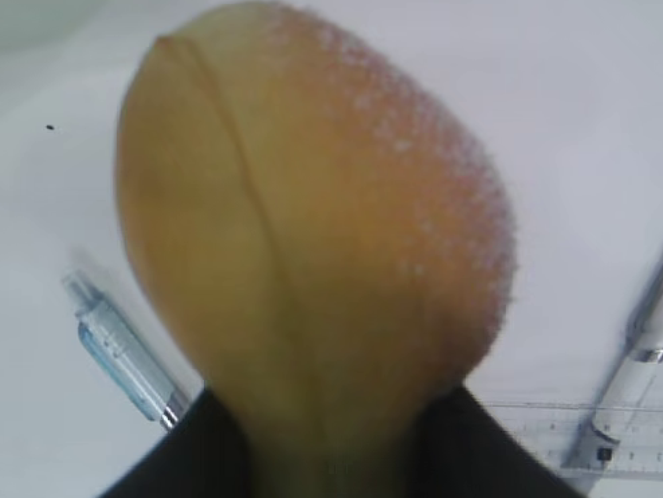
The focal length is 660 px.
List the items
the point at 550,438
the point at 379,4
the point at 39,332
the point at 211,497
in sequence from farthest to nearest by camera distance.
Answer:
the point at 550,438 > the point at 39,332 > the point at 379,4 > the point at 211,497

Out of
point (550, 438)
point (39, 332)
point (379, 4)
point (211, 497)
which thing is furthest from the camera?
point (550, 438)

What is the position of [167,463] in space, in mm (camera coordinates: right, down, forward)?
(-20, 26, 81)

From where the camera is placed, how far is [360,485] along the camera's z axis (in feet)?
0.306

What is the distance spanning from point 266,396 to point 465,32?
0.496 feet

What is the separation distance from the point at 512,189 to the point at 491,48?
0.155 ft

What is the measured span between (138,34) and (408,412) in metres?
0.150

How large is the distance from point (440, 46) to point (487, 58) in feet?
0.052

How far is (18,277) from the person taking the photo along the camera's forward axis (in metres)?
0.220

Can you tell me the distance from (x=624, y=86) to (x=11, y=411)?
0.236 meters

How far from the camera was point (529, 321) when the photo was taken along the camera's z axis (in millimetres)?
243

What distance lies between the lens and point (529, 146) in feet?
0.718

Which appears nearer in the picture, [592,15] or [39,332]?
[592,15]

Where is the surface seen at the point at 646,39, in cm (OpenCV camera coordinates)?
(10.0, -6.6, 21.0)

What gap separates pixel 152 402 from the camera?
0.233 metres

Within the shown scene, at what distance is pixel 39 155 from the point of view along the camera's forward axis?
20.6 cm

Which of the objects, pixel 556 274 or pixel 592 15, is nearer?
pixel 592 15

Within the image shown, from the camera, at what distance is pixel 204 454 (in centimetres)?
8.3

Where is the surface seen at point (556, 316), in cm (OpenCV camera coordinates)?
(8.1, 2.4, 24.3)

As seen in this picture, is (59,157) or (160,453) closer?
(160,453)

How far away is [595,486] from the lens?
0.272 m

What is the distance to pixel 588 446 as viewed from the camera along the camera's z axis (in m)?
0.262

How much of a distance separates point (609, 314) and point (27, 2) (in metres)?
0.219
